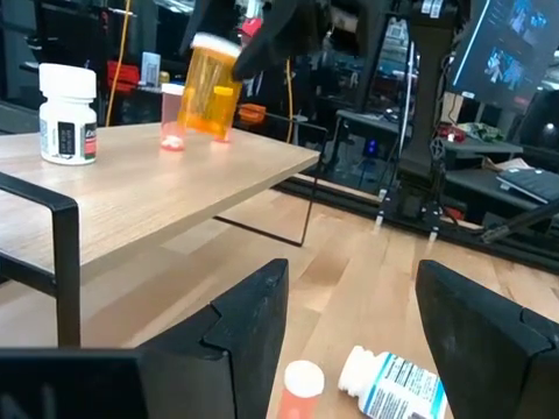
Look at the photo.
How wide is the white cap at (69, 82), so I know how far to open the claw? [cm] 2.1
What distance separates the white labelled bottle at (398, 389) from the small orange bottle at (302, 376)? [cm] 8.8
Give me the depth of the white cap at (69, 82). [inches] 10.2
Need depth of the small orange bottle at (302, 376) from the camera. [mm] 250
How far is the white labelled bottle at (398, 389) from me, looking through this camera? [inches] 11.5
